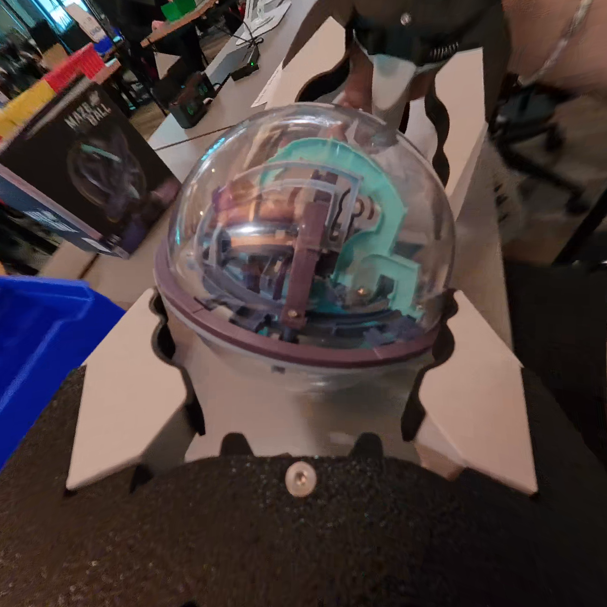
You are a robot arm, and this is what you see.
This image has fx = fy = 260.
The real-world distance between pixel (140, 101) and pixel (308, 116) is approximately 596.2 centimetres.
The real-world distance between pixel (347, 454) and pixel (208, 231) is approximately 16.3 centimetres.
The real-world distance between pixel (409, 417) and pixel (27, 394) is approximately 24.8 centimetres.
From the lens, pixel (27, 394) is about 17.8 centimetres away.
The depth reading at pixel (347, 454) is 17.2 centimetres.
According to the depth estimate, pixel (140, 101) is 427.5 centimetres from the camera.
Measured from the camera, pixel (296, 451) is 18.5 centimetres away.
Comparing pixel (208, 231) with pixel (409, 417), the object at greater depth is pixel (208, 231).
